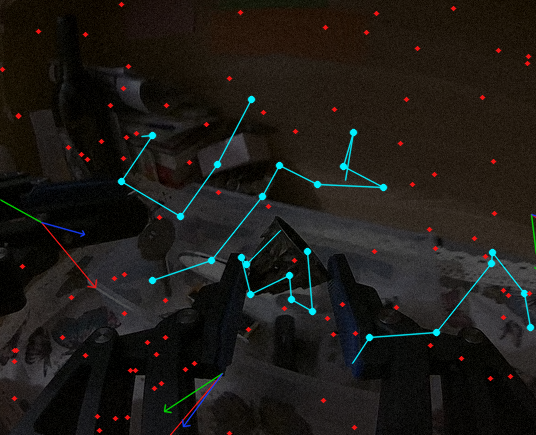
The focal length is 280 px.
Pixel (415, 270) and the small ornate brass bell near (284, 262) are 0.241 meters apart.
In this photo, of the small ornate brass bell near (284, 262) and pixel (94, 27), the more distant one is pixel (94, 27).
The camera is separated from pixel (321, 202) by 0.409 meters.
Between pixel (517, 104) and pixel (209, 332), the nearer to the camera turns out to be pixel (209, 332).
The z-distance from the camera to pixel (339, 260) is 0.113 meters.
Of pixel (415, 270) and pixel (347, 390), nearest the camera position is pixel (347, 390).
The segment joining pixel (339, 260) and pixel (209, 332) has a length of 0.060 meters.
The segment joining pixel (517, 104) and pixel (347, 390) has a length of 0.344 meters.
